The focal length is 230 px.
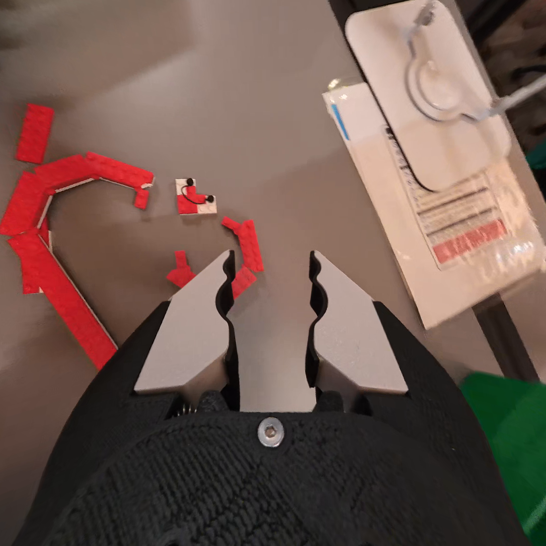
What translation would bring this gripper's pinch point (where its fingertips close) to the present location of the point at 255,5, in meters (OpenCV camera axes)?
(-0.018, -0.266, 0.087)

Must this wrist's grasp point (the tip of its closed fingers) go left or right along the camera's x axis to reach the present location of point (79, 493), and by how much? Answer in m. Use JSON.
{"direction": "left", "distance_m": 0.036}

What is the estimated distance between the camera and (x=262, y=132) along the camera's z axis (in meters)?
0.229

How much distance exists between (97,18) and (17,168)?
5.98 inches

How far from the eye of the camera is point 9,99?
183 millimetres

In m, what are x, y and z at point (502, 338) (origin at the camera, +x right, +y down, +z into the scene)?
(0.274, 0.078, 0.273)

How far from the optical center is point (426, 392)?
61mm

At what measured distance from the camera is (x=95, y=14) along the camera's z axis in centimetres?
20.3

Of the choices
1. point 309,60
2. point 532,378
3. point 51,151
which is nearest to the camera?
point 51,151

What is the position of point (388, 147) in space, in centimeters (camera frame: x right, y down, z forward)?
(13.1, -14.3, 26.1)

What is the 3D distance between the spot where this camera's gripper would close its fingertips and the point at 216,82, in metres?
0.193

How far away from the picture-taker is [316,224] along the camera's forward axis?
23.4 centimetres

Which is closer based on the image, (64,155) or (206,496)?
(206,496)

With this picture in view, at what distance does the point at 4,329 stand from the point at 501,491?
27.3cm

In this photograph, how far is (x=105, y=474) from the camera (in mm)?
44

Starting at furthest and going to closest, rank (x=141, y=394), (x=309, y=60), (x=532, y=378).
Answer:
(x=532, y=378) > (x=309, y=60) > (x=141, y=394)

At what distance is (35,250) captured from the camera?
0.543ft

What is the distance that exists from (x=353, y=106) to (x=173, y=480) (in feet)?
1.075

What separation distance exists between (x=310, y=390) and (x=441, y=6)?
495 mm

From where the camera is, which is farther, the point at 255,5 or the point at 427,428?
the point at 255,5

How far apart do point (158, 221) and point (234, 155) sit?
0.095 meters

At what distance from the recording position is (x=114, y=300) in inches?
7.37

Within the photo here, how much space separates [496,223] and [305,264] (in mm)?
260

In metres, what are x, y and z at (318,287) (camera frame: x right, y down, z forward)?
(0.020, 0.007, 0.102)

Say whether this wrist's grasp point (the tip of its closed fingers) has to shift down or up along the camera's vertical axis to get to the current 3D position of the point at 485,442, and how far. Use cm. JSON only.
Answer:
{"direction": "down", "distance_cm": 5.2}

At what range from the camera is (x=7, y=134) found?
181 mm

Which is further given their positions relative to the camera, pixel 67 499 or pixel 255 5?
pixel 255 5
